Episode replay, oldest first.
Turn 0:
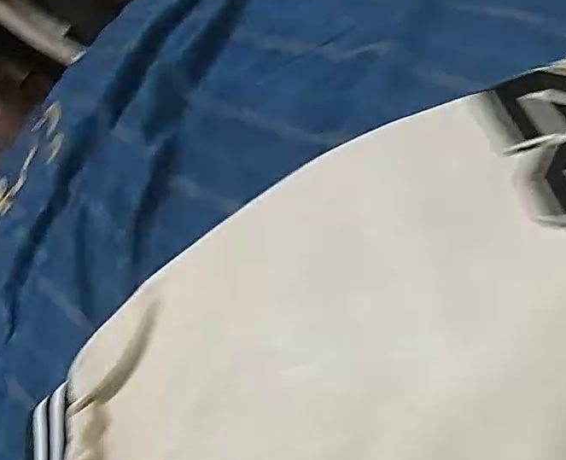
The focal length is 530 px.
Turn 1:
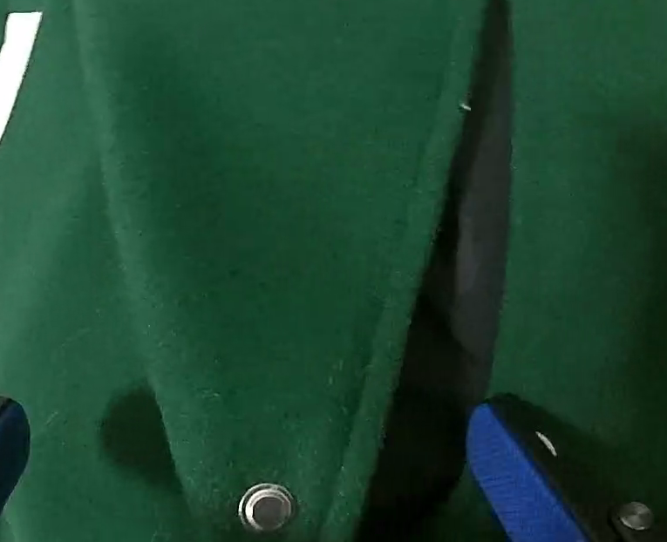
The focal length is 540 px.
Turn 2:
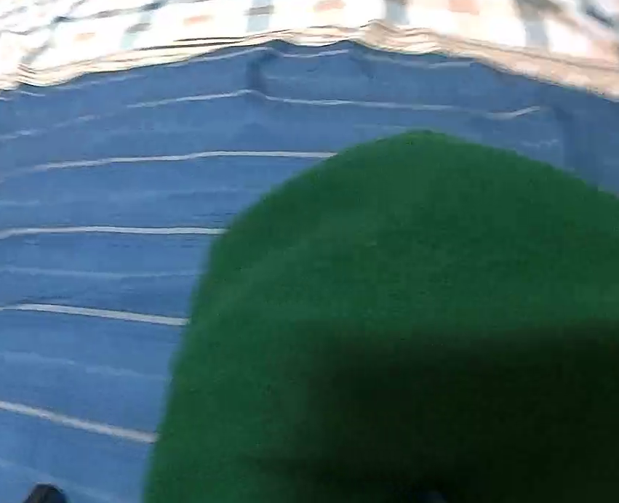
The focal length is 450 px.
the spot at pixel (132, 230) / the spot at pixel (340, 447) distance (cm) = 21.6
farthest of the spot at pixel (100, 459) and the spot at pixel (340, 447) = spot at pixel (100, 459)
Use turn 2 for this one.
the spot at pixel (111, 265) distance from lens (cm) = 25.5
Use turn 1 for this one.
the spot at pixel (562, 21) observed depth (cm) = 9.2
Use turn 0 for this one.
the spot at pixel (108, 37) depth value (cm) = 51.7
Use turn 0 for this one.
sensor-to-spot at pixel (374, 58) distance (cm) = 28.1
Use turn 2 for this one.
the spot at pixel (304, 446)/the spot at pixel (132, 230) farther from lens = spot at pixel (132, 230)
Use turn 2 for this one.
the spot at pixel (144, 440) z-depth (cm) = 19.2
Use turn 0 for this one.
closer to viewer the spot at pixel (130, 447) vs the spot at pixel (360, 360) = spot at pixel (360, 360)
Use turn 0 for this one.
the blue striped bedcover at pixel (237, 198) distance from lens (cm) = 27.6
